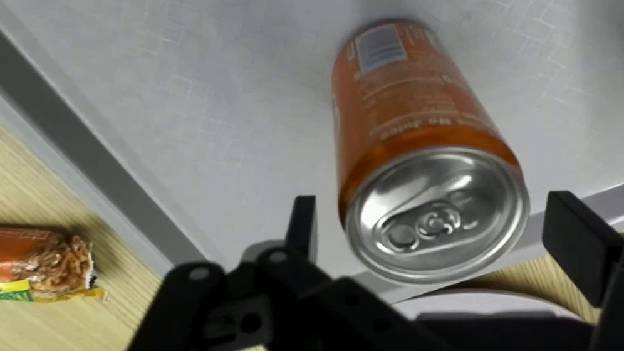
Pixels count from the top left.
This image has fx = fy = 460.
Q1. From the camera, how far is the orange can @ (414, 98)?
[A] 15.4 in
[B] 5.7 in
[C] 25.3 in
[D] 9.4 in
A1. B

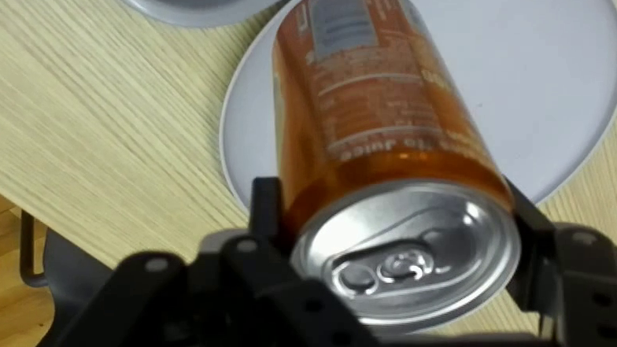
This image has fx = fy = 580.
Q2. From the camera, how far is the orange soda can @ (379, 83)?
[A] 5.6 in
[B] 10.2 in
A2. A

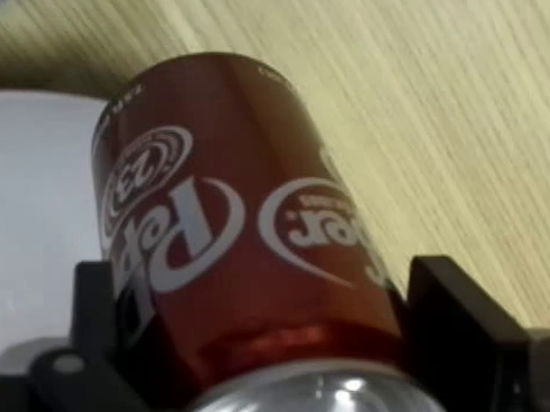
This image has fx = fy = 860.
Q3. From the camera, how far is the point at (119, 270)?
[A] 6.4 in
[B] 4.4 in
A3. A

